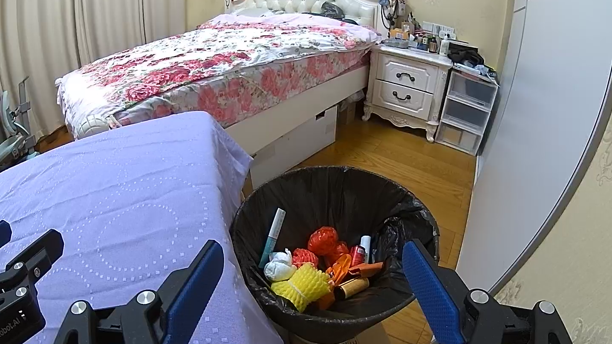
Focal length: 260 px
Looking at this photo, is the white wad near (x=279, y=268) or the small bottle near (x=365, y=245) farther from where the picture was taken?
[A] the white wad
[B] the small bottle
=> B
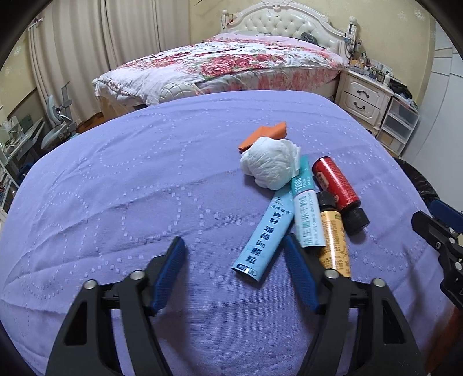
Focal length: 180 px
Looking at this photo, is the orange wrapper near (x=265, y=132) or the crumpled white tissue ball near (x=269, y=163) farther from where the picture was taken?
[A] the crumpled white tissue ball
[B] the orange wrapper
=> B
